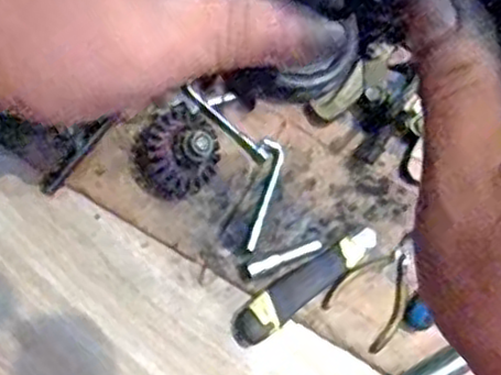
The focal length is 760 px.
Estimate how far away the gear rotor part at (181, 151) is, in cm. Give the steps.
Endpoints: (177, 103), (177, 200)
Physical span: about 9.6 cm
Span in the image = 200 - 103 = 97 px
Depth = focal length * physical span / span in the image = 760 * 9.6 / 97 = 75.2 cm
